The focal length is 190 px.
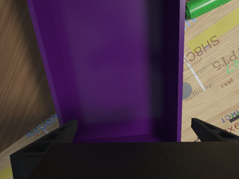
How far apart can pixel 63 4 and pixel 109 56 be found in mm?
75

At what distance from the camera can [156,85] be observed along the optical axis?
242mm

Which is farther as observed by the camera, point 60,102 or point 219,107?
point 219,107

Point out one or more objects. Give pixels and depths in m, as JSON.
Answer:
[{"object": "tray", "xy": [114, 66], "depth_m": 0.232}, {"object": "coin", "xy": [186, 90], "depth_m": 0.246}]

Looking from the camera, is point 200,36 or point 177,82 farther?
point 200,36

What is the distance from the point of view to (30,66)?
0.235 metres

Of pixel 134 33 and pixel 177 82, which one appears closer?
pixel 177 82

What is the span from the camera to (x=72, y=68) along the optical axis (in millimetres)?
233

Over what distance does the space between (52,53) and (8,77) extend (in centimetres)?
8.8

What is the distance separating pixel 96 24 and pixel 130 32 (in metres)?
0.040

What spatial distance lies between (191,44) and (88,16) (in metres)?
0.125

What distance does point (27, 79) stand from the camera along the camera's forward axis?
0.795 feet

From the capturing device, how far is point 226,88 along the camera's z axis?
246 mm

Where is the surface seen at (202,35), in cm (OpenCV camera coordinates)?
(9.8, -6.4, 22.0)

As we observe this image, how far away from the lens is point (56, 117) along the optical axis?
0.264 meters

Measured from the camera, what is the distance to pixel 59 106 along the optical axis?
0.206 meters

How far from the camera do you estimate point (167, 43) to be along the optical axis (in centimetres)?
22.1

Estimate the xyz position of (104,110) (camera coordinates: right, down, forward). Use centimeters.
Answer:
(-2.1, 2.9, 25.6)
